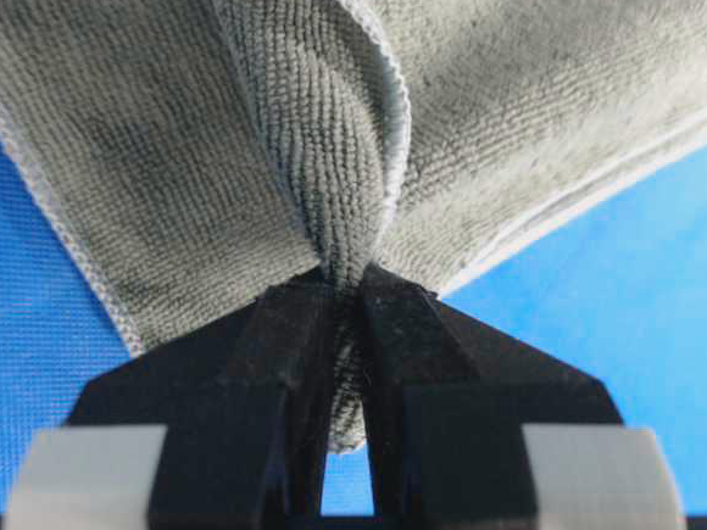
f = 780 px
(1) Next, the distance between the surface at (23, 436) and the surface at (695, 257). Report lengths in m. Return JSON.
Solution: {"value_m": 0.228}
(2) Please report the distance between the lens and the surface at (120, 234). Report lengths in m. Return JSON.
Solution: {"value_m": 0.169}
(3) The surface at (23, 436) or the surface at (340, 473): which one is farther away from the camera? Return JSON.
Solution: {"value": "surface at (340, 473)"}
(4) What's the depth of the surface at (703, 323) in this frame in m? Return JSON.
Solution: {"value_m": 0.285}
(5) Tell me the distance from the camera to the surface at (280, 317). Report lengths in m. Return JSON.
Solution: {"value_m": 0.107}
